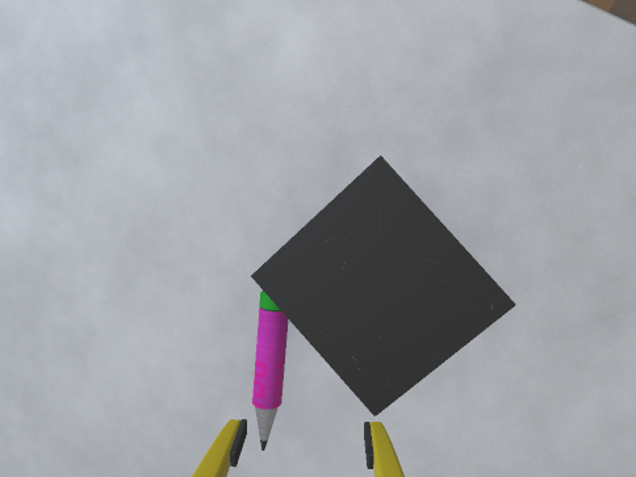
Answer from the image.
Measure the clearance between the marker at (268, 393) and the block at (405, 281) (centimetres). 0.8
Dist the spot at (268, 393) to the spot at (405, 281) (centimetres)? 10.3
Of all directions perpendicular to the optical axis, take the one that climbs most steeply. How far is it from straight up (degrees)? 79
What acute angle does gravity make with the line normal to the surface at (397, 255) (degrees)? 0
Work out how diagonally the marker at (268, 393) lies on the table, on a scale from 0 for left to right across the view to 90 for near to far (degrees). 85
